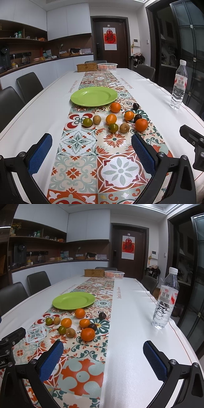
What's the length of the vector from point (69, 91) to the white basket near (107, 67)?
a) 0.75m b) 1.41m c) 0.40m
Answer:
a) 0.75m
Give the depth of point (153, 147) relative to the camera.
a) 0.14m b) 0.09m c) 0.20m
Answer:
c) 0.20m
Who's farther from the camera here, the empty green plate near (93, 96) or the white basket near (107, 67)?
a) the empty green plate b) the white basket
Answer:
b) the white basket
